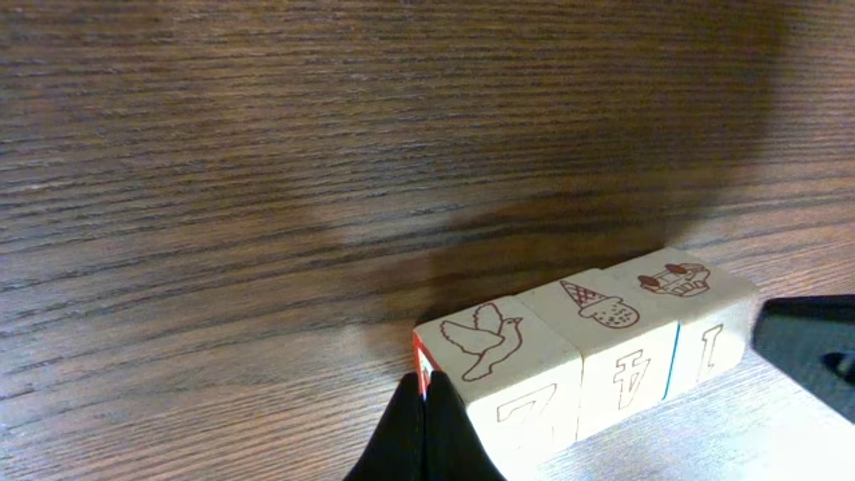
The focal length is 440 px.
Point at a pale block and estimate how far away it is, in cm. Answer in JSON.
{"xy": [616, 326], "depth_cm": 10.7}
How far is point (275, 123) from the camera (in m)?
0.083
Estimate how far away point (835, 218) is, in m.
0.182
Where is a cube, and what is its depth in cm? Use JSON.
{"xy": [512, 366], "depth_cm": 9.6}
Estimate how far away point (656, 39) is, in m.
0.112
